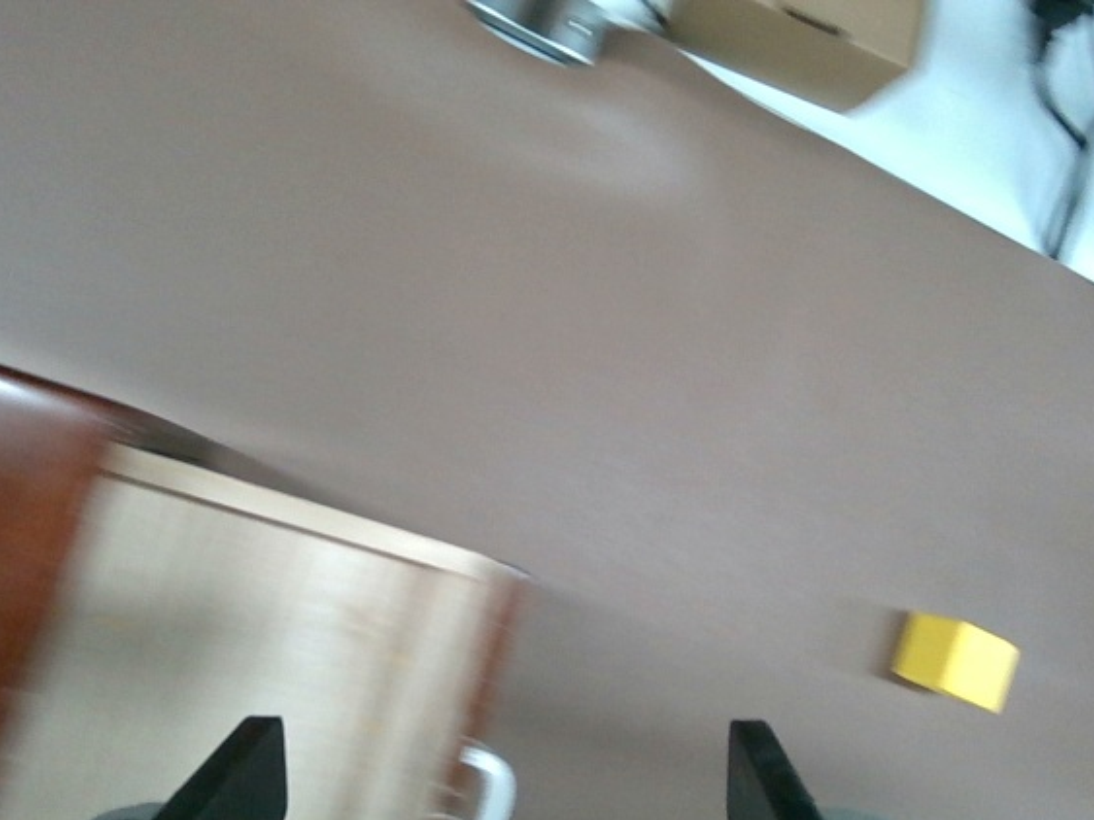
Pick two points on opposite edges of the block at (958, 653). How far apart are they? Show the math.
Actual span ≈ 5.2 cm
Edge pixels: (944, 692), (969, 623)
Span in pixels = sqrt((969 - 944)^2 + (692 - 623)^2) = 73 px
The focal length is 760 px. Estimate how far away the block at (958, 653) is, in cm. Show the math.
Distance = focal length * actual span / span in pixels = 760 * 5.2 / 73 = 54.1 cm
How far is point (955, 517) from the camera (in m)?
0.574
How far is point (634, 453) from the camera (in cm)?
49.8
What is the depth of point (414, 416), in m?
0.457
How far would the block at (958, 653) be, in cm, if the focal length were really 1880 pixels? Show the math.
Distance = focal length * actual span / span in pixels = 1880 * 5.2 / 73 = 133.9 cm
